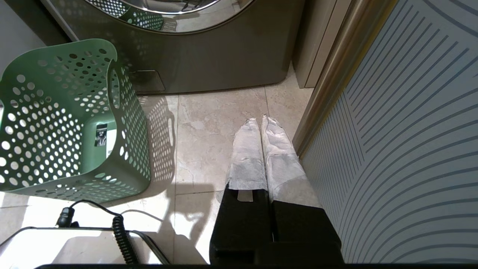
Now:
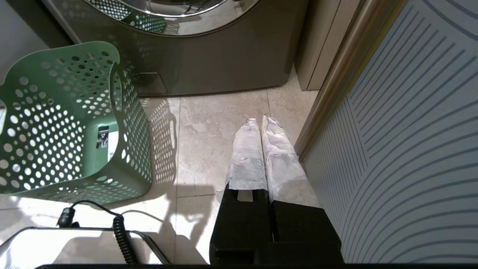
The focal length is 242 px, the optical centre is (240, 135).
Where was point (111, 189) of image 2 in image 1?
[109, 187]
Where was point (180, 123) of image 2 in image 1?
[179, 120]
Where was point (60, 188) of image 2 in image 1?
[58, 185]
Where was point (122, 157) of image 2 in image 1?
[120, 155]
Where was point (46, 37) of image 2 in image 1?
[43, 35]
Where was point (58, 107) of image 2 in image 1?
[56, 104]
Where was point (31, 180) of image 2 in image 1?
[29, 177]
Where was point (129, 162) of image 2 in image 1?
[127, 159]
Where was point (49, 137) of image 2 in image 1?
[47, 135]
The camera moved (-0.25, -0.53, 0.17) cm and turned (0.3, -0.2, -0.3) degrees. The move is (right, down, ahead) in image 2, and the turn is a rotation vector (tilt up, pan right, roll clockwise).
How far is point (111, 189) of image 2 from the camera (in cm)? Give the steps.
Same point in image 1: (109, 187)
Lens distortion: small
Corrected for the turn = (109, 187) rotated by (-0.3, 0.2, 0.3) degrees = (110, 188)
Disparity in x = 110 - 111 = -1 px, too small to triangulate
Depth: about 58.7 cm
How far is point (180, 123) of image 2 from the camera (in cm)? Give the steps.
Same point in image 1: (179, 120)
Lens distortion: small
Corrected for the turn = (179, 120) rotated by (-0.3, 0.2, 0.3) degrees = (180, 121)
Disparity in y = 121 - 123 = -2 px, too small to triangulate
Depth: about 87.3 cm
